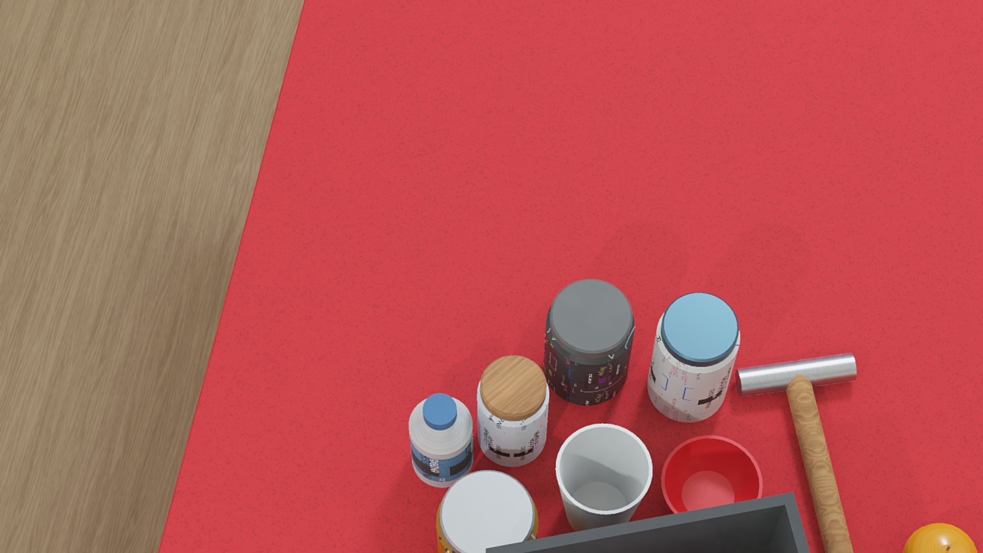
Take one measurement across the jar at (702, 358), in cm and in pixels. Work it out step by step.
Physical size ≈ 7.2 cm
Edge pixels: (653, 349), (733, 364)
Size in the image = sqrt((733 - 653)^2 + (364 - 349)^2) = 81 px
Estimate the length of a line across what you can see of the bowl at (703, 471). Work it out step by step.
Physical size ≈ 8.8 cm
Edge pixels: (661, 479), (756, 462)
Size in the image = sqrt((756 - 661)^2 + (479 - 462)^2) = 97 px
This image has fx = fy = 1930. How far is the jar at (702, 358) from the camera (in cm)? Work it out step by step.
Distance = focal length * physical size / size in the image = 1930 * 7.2 / 81 = 171.6 cm
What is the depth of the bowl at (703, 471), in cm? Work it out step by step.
Distance = focal length * physical size / size in the image = 1930 * 8.8 / 97 = 175.1 cm
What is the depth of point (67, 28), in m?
2.916
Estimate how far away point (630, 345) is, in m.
1.742
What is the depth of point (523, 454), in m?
1.760
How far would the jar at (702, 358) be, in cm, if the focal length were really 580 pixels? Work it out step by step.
Distance = focal length * physical size / size in the image = 580 * 7.2 / 81 = 51.6 cm
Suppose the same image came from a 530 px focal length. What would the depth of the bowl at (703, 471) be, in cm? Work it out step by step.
Distance = focal length * physical size / size in the image = 530 * 8.8 / 97 = 48.1 cm
